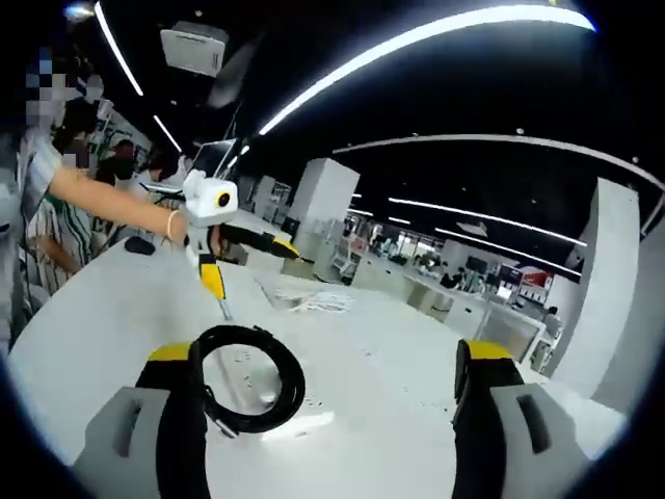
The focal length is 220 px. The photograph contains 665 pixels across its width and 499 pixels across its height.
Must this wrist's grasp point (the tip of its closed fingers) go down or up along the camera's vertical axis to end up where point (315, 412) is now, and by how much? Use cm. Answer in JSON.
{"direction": "down", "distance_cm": 14.1}

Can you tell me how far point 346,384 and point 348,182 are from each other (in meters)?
5.047

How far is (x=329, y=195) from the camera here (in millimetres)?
4860

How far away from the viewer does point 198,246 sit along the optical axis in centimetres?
25.5

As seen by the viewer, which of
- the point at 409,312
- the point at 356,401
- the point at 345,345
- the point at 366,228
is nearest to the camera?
the point at 356,401

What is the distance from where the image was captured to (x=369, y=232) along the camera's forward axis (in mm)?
4821

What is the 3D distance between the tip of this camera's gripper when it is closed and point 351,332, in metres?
0.402

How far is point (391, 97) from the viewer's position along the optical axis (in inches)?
84.64

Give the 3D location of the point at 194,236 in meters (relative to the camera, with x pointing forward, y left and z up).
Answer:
(0.266, 0.191, 0.018)

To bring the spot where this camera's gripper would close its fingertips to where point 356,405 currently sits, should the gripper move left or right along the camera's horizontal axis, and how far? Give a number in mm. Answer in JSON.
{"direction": "right", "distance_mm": 24}

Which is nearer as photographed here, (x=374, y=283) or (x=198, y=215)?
(x=198, y=215)

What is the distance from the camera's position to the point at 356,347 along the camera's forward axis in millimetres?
430

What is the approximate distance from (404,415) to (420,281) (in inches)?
95.09

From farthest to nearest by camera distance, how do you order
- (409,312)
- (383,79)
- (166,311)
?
(383,79), (409,312), (166,311)

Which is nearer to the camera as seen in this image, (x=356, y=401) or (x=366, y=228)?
(x=356, y=401)

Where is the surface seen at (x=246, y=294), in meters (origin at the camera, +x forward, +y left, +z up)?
(0.500, 0.205, -0.109)

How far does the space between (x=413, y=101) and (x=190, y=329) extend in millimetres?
2844

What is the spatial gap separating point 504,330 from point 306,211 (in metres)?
4.340

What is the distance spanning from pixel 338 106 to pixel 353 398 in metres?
3.465

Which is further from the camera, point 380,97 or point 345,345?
point 380,97

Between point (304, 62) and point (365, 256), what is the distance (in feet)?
9.197

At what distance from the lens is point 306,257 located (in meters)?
4.730

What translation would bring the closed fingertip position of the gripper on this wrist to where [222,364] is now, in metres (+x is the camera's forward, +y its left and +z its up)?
(0.096, 0.146, -0.088)

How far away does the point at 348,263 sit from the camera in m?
3.381

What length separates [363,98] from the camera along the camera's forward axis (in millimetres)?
2395

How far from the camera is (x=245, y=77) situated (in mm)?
2414

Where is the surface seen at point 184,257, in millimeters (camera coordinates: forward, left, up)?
(552, 438, -23)
